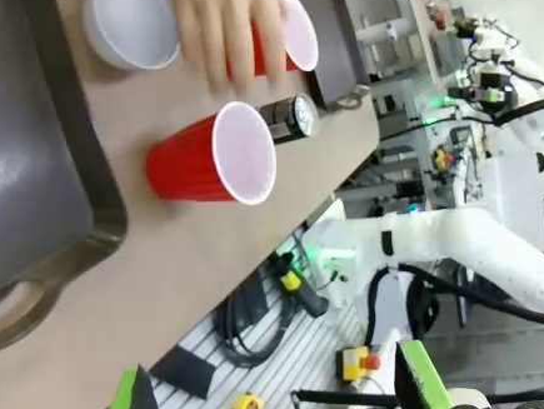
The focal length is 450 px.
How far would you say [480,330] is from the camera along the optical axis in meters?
3.168

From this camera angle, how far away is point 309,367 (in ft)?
3.191

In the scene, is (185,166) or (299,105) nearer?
(185,166)

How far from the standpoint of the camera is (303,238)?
1.023 m

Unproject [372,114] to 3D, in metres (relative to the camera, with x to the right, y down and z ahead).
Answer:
(0.249, -0.222, 1.093)

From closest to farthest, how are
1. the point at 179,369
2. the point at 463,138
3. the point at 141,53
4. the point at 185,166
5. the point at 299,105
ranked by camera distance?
the point at 185,166 < the point at 141,53 < the point at 299,105 < the point at 179,369 < the point at 463,138

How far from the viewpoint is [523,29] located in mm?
3343

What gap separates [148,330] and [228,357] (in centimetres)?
34.7

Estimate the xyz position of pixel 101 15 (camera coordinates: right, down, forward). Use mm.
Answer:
(-171, -190, 408)

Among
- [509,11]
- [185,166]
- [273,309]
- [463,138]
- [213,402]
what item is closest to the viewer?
[185,166]

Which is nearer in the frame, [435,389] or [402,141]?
[435,389]

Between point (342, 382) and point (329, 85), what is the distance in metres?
0.728

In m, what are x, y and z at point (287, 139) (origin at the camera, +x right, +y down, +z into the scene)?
(0.017, -0.074, 0.516)

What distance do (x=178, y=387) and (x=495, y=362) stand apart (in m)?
3.017

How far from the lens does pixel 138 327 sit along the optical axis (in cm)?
41.4

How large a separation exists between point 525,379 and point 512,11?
2.992 m

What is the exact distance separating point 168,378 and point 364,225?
0.582m

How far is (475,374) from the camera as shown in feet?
9.516

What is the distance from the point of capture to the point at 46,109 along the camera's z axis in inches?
13.79

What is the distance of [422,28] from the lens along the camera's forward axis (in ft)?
7.256

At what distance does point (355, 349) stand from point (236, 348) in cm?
45.8

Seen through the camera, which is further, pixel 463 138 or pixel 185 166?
pixel 463 138

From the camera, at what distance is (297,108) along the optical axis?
0.498 metres
